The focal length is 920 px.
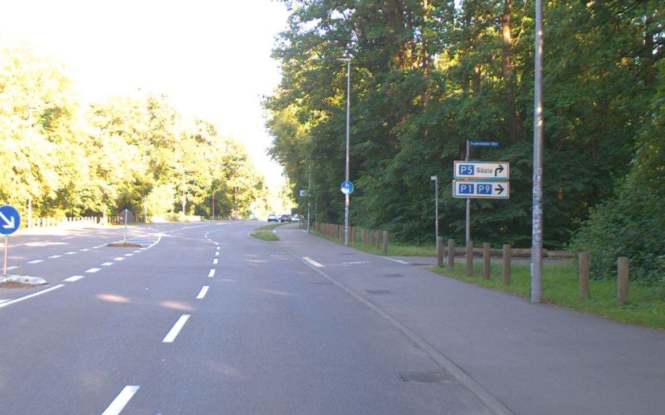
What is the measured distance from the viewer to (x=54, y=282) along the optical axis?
64.9 feet

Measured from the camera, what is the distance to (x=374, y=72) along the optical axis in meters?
52.1

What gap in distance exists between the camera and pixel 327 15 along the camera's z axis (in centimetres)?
5472

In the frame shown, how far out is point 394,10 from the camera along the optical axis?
46.6 metres

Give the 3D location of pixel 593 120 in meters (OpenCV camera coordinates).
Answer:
(11.56, -3.68, 41.40)

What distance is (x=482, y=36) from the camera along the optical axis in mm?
44614

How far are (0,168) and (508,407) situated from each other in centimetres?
5378

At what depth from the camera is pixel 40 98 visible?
6997cm

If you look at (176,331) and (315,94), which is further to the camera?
(315,94)

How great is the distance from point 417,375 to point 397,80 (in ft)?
125

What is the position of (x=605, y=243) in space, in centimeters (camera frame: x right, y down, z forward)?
(587, 74, 2011)

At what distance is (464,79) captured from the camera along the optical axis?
44907mm

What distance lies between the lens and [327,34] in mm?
54402

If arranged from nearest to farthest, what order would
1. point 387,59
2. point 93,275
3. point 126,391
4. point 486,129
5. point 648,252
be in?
point 126,391 → point 648,252 → point 93,275 → point 486,129 → point 387,59

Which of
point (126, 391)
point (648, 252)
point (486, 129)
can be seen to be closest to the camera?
point (126, 391)

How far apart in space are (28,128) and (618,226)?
54.4 m

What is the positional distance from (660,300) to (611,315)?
1611mm

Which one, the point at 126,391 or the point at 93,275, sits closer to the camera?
the point at 126,391

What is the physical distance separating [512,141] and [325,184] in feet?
89.8

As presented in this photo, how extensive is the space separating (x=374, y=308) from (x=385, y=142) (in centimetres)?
3559

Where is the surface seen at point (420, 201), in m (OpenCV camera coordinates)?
(4.05, -0.29, 43.00)

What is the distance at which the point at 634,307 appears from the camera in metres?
14.2
